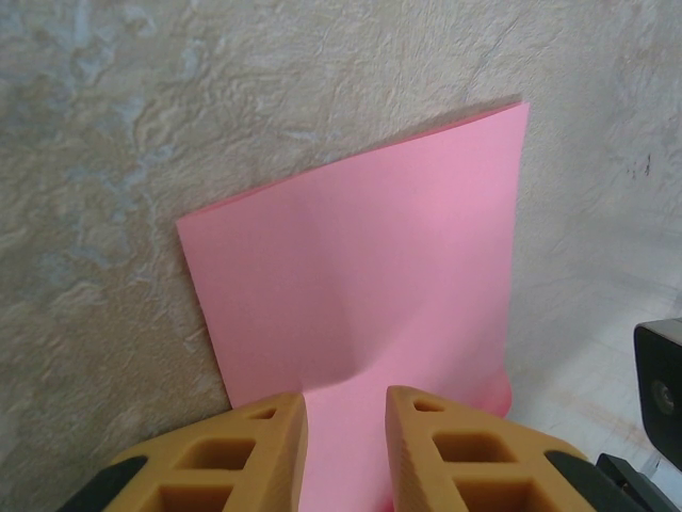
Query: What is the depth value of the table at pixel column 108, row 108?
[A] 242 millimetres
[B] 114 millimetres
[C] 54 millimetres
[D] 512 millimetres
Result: C
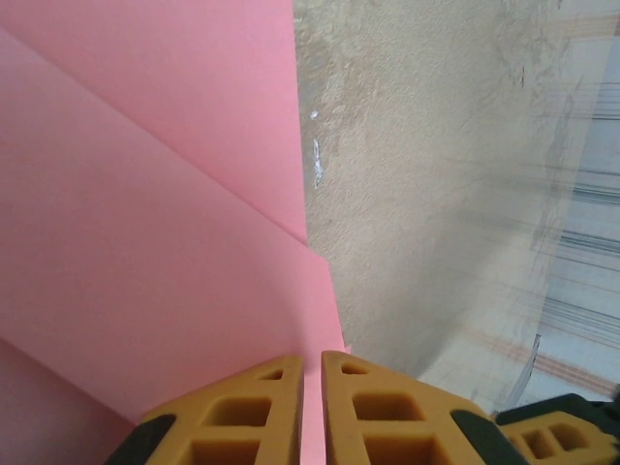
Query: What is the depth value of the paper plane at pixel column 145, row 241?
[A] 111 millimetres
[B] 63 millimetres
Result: B
